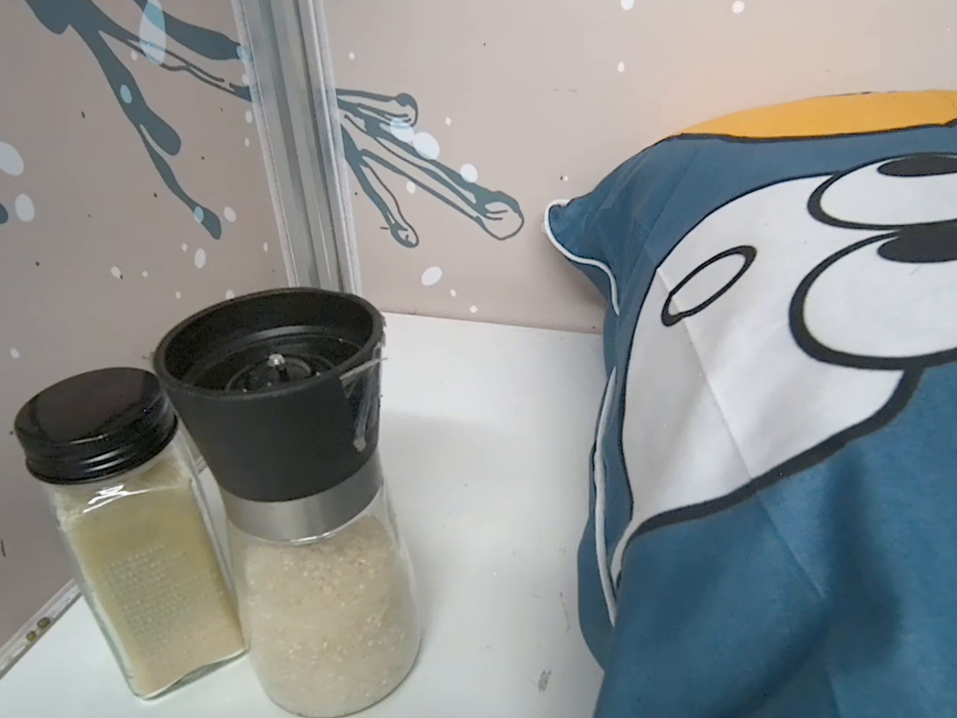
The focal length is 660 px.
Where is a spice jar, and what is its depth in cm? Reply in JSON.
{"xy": [100, 435], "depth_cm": 18.5}
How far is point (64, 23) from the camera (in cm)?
31.5
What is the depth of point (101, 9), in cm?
33.4
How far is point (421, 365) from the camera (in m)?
0.43
